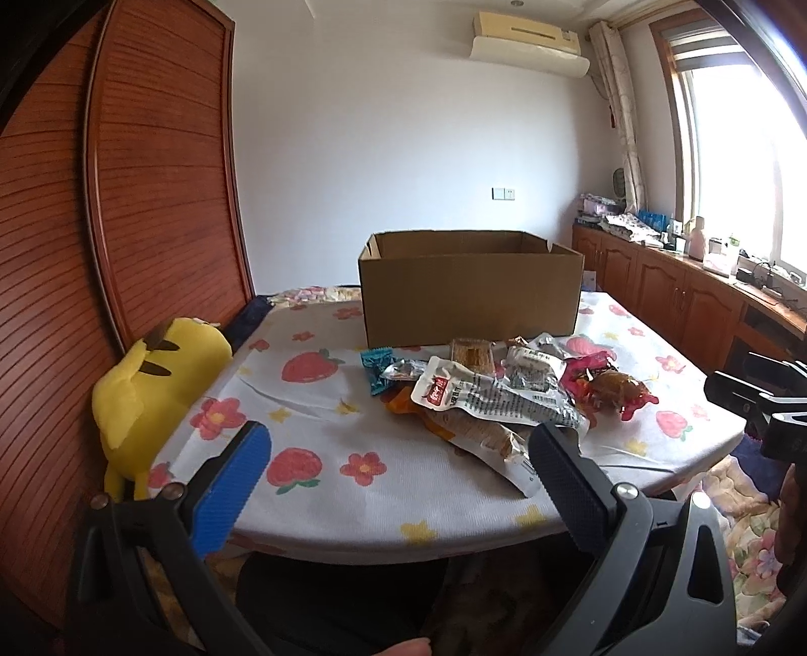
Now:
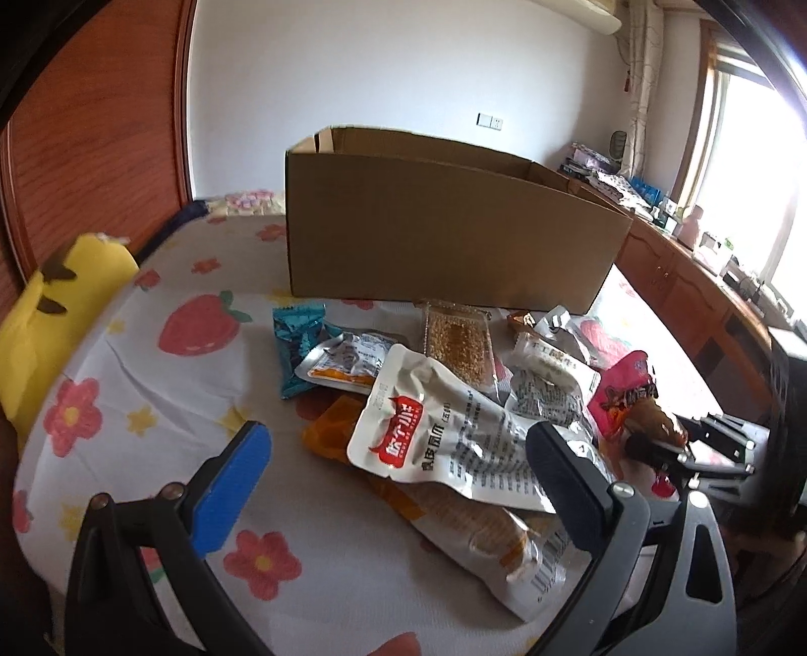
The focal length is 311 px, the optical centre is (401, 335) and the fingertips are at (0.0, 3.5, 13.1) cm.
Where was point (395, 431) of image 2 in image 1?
[434, 389]
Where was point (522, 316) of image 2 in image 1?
[514, 338]
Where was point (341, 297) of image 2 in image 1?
[400, 346]
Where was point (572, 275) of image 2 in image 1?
[551, 309]
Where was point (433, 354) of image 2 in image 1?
[455, 361]
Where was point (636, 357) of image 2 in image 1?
[600, 353]
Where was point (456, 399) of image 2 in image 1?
[468, 377]
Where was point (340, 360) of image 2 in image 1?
[403, 371]
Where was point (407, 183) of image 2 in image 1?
[428, 272]
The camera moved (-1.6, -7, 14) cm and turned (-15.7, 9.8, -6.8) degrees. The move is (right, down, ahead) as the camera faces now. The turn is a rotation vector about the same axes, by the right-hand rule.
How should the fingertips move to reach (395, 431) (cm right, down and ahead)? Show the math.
Same point in image 1: (434, 389)
Lens distortion: small
With the camera's turn undone = (434, 389) rotated by (15.7, -9.8, 6.8) degrees = (379, 303)
Parallax in y = 303 - 431 = -128 px
Pixels from centre = 303 - 335 = -32 px
Depth = (focal length * move down - pixels from centre * move ahead) / parallax = (311 * (-7) - (-32) * 14) / (-128) = (-2177 - (-448)) / (-128) = -1729 / (-128) = 13.5 cm
Right of the camera = (x - centre x) * depth / focal length = (395 - 401) * 13.5 / 311 = -0.3 cm
Down from the camera = (y - centre y) * depth / focal length = (431 - 335) * 13.5 / 311 = 4.2 cm
From the fingertips = (right, down, depth) - fingertips = (-0.3, 4.2, 13.5) - (0.0, 3.5, 13.1) = (-0.3, 0.7, 0.4) cm
Between the fingers? yes
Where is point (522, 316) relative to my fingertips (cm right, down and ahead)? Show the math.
Same point in image 1: (514, 338)
Lens distortion: small
With the camera's turn undone = (514, 338) rotated by (15.7, -9.8, 6.8) degrees = (463, 263)
Parallax in x = 463 - 522 = -59 px
Pixels from centre = 463 - 401 = 62 px
Depth = (focal length * move right - pixels from centre * move ahead) / parallax = (311 * (-1.6) - 62 * 14) / (-59) = (-497.6 - 868) / (-59) = -1365.6 / (-59) = 23.1 cm
Right of the camera ≈ 9.5 cm
Down from the camera ≈ -1.5 cm
From the fingertips = (right, down, depth) - fingertips = (9.5, -1.5, 23.1) - (0.0, 3.5, 13.1) = (9.5, -5.0, 10.0) cm
Between the fingers? no
